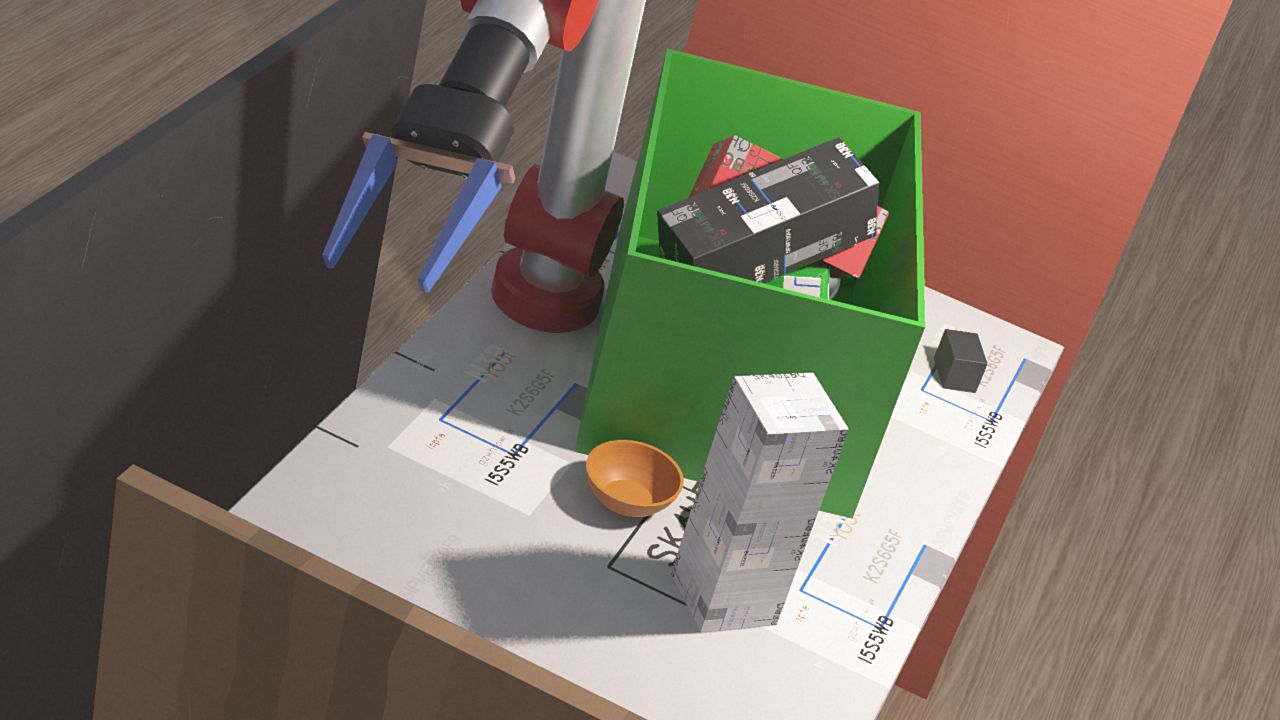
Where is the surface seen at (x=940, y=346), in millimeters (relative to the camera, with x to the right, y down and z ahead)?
(305, -14, 2115)

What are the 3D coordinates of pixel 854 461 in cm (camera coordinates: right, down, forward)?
(19.1, 9.0, 185.7)

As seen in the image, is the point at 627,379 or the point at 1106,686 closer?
the point at 627,379

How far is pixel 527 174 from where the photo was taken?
1.975 metres

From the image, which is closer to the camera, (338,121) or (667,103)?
(667,103)

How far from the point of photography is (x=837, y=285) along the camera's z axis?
203.1 centimetres

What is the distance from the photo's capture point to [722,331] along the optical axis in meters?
1.790

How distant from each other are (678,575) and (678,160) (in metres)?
0.529

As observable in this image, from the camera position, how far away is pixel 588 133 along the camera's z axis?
1890 millimetres

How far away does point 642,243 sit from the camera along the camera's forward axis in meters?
2.175

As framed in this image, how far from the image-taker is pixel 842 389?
1.813 meters

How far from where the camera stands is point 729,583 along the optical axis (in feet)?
5.584

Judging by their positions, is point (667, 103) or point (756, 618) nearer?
point (756, 618)

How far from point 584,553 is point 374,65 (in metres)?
0.738

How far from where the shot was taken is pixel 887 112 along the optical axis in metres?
2.072

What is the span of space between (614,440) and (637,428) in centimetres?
2.6

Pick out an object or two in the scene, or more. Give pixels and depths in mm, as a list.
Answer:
- box (757,500): 1649 mm
- block (960,361): 2072 mm

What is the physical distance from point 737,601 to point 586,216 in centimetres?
42.9
